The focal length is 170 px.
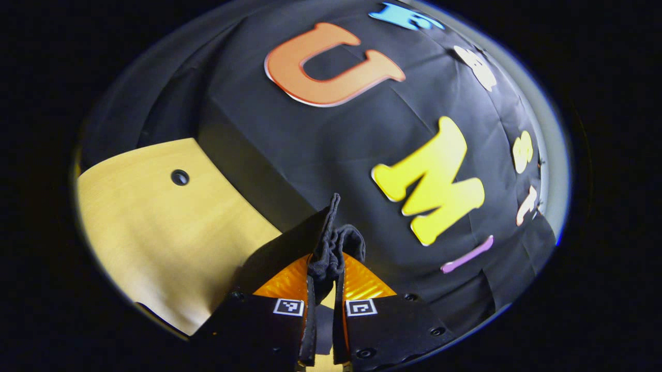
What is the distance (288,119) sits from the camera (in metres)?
0.361

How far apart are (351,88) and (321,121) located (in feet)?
0.410

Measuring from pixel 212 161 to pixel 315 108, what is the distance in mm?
368

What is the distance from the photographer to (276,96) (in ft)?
1.113

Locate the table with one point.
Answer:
[155,222]

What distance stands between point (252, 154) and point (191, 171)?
18.6cm

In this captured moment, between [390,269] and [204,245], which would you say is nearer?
[204,245]

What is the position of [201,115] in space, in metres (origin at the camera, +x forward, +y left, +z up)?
(0.368, 0.425, 0.273)

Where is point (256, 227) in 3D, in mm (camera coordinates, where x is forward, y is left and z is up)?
(419, 206, -122)

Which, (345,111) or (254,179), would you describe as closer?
(345,111)

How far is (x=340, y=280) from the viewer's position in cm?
8.9

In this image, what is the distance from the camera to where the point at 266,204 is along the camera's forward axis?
1.564 ft

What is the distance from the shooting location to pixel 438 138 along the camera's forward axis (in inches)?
14.18

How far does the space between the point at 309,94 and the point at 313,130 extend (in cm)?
10.9

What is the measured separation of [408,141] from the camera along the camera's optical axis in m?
0.372

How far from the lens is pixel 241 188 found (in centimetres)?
46.4

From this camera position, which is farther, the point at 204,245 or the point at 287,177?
the point at 287,177

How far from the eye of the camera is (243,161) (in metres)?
0.418
